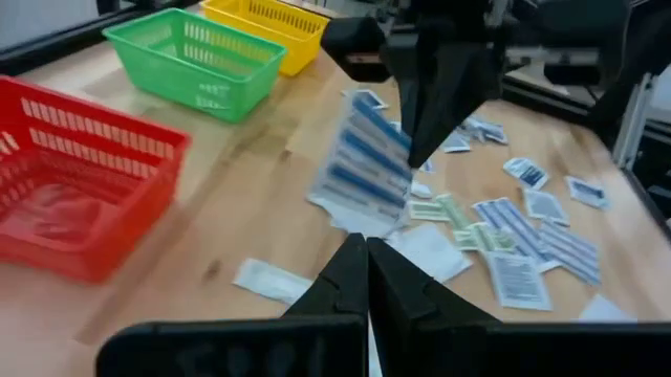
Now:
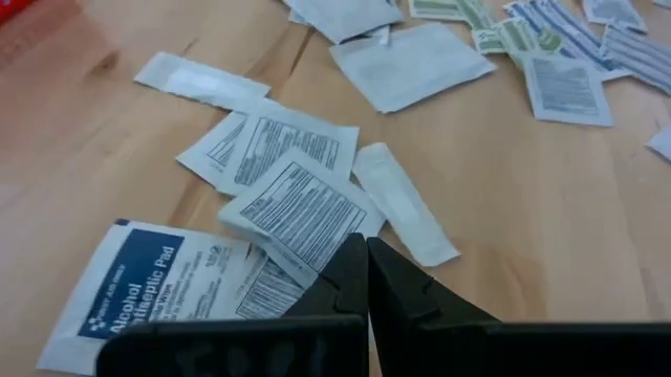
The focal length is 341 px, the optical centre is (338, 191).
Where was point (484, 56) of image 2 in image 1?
[462, 252]
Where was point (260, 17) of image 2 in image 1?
[311, 222]
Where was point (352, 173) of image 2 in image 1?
hidden
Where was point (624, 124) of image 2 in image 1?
[559, 308]
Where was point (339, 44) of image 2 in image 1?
hidden
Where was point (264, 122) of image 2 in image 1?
hidden
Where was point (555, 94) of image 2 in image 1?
[511, 286]
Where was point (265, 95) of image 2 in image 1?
hidden
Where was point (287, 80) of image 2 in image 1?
hidden
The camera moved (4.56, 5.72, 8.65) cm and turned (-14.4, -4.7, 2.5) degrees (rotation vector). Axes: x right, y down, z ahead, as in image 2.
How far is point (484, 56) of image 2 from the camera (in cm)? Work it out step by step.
Match in image 1: (462, 252)
Lens distortion: small
Corrected for the turn = (462, 252) rotated by (14.4, 4.7, -2.5) degrees = (494, 160)
Shift in y = 160 - 56 = 104 px
Pixels from centre = 160 - 191 = -31 px
Depth = (focal length * move down - pixels from centre * move ahead) / shift = (341 * 5.72 - (-31) * 8.65) / 104 = (1950.52 - (-268.15)) / 104 = 2218.67 / 104 = 21.3 cm
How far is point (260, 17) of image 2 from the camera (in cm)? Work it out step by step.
Match in image 1: (311, 222)
Lens distortion: small
Corrected for the turn = (311, 222) rotated by (14.4, 4.7, -2.5) degrees = (339, 136)
Shift in y = 136 - 17 = 119 px
Pixels from centre = 136 - 191 = -55 px
Depth = (focal length * move down - pixels from centre * move ahead) / shift = (341 * 5.72 - (-55) * 8.65) / 119 = (1950.52 - (-475.75)) / 119 = 2426.27 / 119 = 20.4 cm
